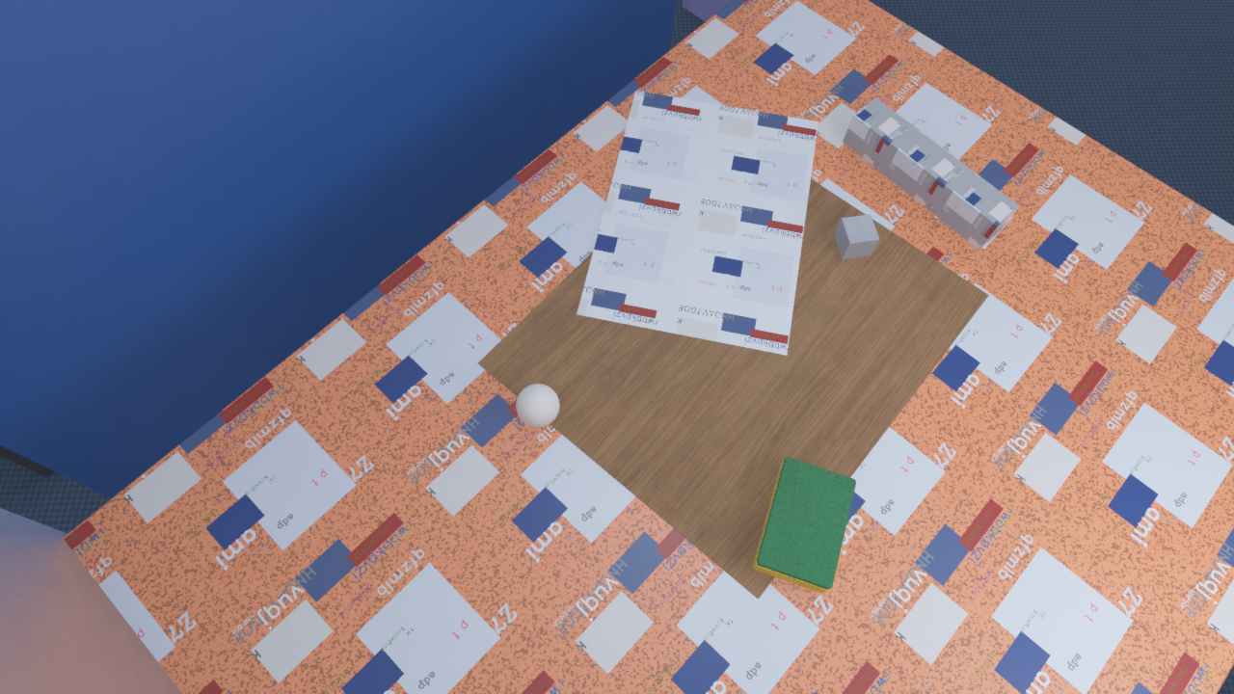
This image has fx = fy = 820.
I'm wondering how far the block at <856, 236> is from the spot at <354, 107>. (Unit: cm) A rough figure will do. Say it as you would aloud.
Fifty-six centimetres
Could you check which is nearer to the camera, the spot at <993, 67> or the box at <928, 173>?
The box at <928, 173>
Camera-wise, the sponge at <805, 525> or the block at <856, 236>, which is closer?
The sponge
